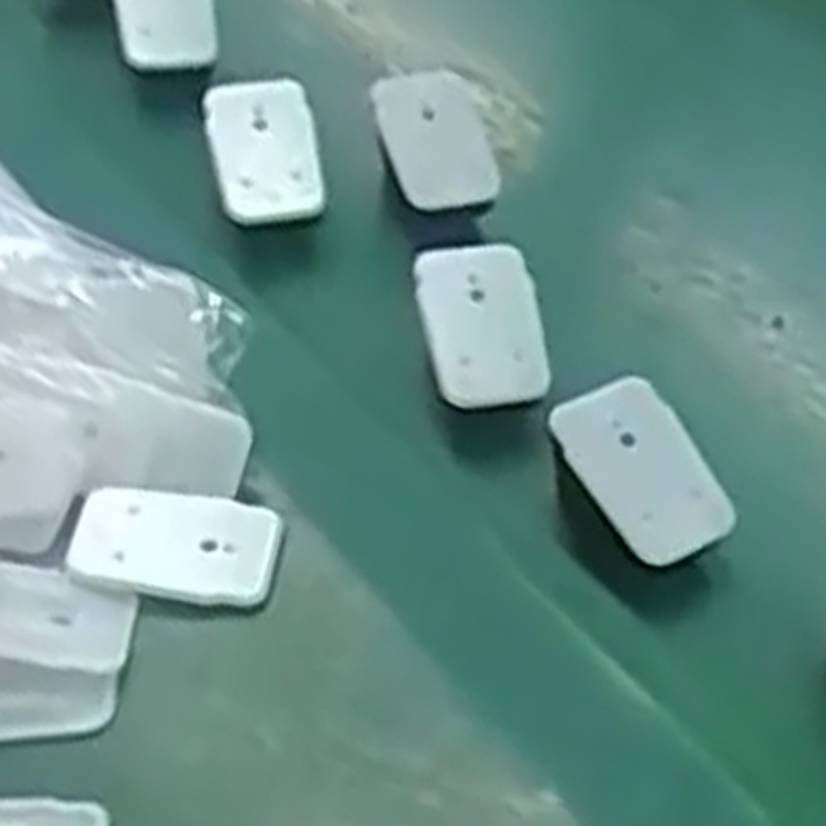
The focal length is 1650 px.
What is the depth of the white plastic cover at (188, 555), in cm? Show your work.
Opposite edges: (75, 526), (275, 566)
Physical span: about 7.0 cm
Apparent span = sqrt((275 - 75)^2 + (566 - 526)^2) = 204 px
Distance from the camera = focal length * physical span / apparent span = 1650 * 7.0 / 204 = 56.6 cm
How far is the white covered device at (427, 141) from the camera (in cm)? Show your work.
Opposite edges: (413, 72), (457, 211)
Physical span: about 6.3 cm
Apparent span = sqrt((457 - 413)^2 + (211 - 72)^2) = 146 px
Distance from the camera = focal length * physical span / apparent span = 1650 * 6.3 / 146 = 71.2 cm
